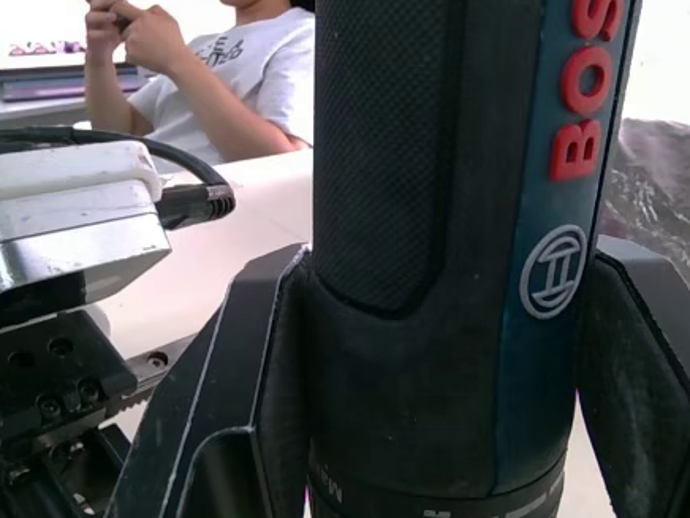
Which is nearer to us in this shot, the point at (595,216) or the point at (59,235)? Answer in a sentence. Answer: Of the point at (59,235) and the point at (595,216), the one nearer the lens is the point at (595,216).
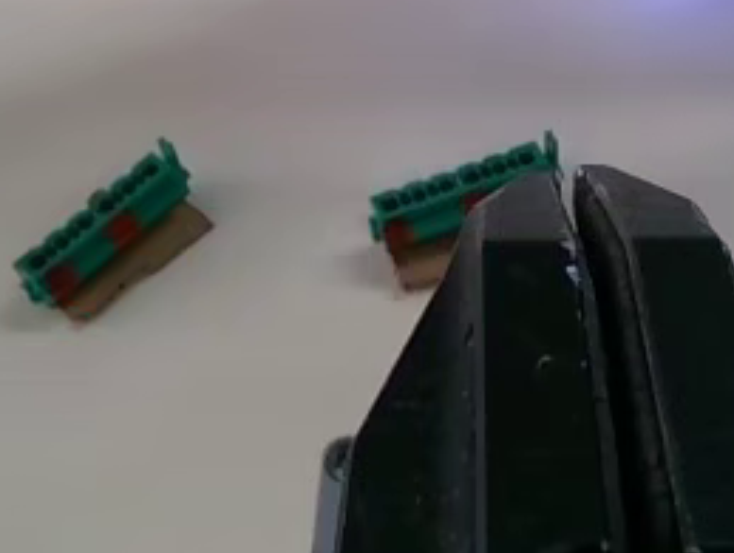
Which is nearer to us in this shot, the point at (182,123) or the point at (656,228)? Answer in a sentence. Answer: Of the point at (656,228) and the point at (182,123), the one nearer the lens is the point at (656,228).
